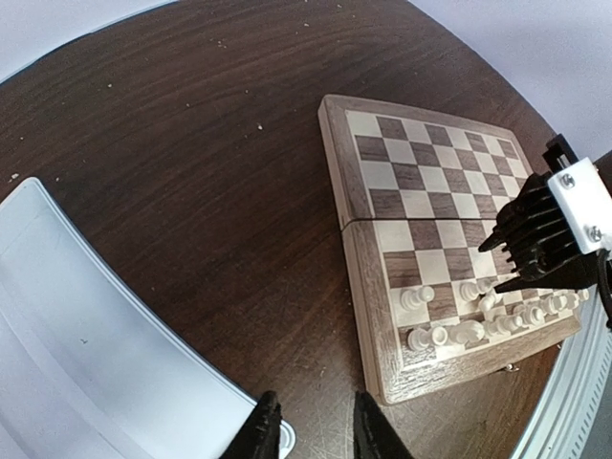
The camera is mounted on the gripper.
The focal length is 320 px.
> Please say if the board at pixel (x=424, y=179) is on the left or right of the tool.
right
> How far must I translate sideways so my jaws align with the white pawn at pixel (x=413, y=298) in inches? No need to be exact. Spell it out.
three inches right
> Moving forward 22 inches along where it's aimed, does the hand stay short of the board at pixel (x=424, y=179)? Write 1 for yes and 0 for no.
0
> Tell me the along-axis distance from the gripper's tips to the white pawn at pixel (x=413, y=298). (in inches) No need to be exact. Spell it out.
five inches
